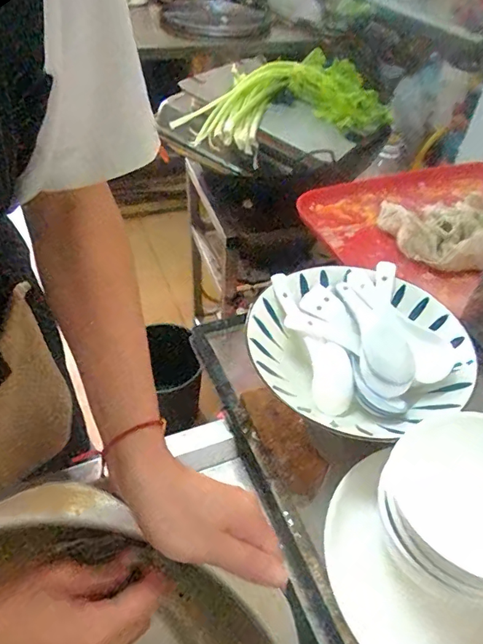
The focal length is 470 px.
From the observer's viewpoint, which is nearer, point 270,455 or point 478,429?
point 478,429

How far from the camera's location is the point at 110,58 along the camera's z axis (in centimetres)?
27.2

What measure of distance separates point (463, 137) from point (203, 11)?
1365 mm

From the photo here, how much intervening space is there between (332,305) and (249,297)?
572 millimetres

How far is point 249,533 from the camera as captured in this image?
0.996ft

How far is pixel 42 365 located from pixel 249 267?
0.600 m

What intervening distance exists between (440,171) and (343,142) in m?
0.179

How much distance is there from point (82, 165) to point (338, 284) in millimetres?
272

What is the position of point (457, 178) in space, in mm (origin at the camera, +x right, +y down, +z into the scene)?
(339, -225, 740)

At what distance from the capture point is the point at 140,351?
330 mm

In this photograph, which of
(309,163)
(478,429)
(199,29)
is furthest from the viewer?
(199,29)

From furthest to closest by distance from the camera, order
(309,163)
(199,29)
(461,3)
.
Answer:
(199,29)
(461,3)
(309,163)

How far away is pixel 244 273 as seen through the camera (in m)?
1.022

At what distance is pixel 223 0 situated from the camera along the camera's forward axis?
2.211m

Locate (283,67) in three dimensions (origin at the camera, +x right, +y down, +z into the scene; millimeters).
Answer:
(79, -480, 890)

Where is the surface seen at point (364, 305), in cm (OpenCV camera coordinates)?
(11.9, -1.6, 45.5)

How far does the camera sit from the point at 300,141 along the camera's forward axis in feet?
2.838

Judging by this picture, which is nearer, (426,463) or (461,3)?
(426,463)

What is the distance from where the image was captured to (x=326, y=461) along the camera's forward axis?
41.6 centimetres

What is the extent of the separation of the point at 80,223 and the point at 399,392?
0.292 meters

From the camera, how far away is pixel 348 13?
2166 mm

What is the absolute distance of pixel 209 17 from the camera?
2.199 m

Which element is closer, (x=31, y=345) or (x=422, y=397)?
(x=422, y=397)
